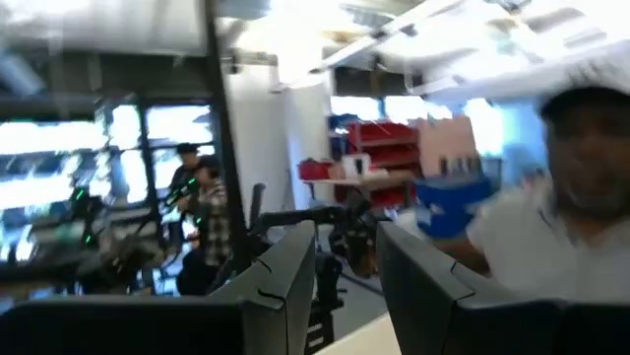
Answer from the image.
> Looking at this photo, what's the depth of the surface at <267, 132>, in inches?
The surface at <267, 132> sits about 153.6in away.
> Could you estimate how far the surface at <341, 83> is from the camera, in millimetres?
3927mm from the camera.
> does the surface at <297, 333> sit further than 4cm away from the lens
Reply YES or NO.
YES
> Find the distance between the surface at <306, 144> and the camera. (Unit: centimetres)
Approximately 387.1cm.
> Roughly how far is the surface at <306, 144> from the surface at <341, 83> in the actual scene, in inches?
Somewhere around 34.3in.
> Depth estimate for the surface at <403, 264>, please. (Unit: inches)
About 3.2in from the camera.
